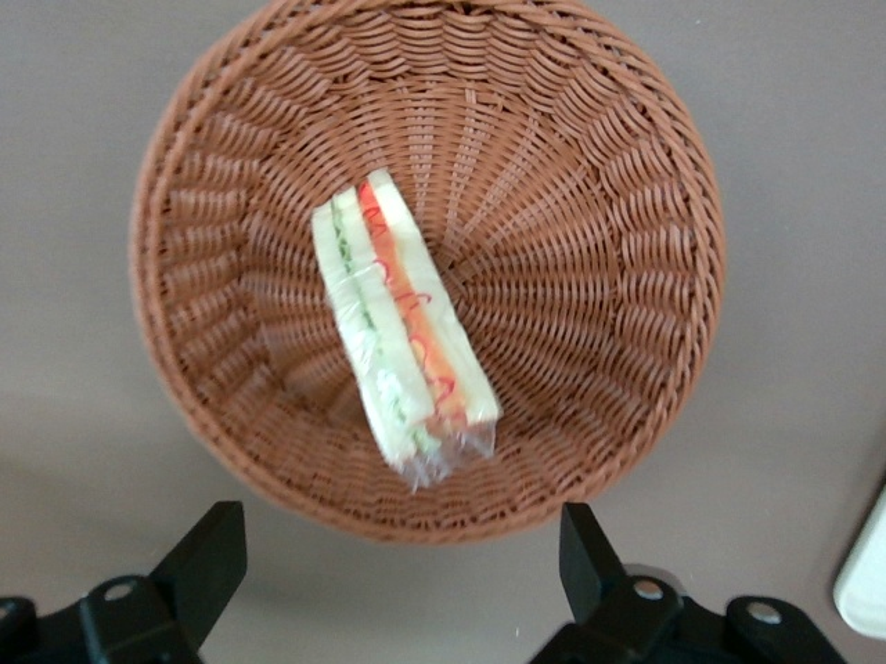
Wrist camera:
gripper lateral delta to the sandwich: left 6 mm
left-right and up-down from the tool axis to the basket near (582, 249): right 88 mm, up 79 mm
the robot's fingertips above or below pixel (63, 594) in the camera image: above
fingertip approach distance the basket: 149 mm
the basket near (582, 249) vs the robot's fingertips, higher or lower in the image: higher
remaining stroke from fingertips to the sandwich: 69 mm
